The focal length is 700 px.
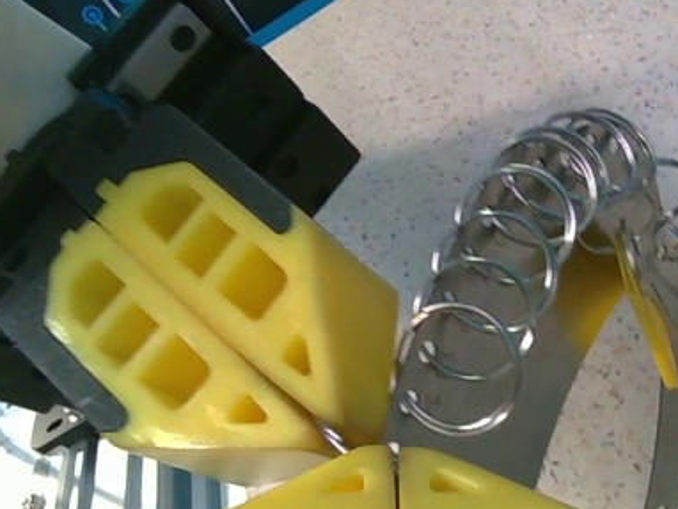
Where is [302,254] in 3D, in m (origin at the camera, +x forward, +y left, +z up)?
(0.118, 0.006, 0.000)

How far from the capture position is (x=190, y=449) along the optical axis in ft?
0.373

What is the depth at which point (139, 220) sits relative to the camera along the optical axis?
13.1 cm

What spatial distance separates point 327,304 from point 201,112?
7.2 cm

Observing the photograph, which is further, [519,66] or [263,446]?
[519,66]

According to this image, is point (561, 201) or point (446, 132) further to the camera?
point (446, 132)

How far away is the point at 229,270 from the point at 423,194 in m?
0.251

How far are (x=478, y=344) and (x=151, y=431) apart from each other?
0.059 m

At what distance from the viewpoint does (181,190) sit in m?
0.132

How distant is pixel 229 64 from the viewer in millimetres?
166

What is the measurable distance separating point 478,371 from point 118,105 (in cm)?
9.1

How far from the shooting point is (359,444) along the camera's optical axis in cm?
10.8

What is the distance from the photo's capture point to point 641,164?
0.150m

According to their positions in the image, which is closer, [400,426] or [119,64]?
[400,426]

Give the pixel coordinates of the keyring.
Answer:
(503, 274)

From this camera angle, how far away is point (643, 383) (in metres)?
0.232

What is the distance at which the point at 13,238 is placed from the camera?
14.7cm

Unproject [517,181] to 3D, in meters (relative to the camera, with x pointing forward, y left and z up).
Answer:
(0.144, -0.038, 0.015)
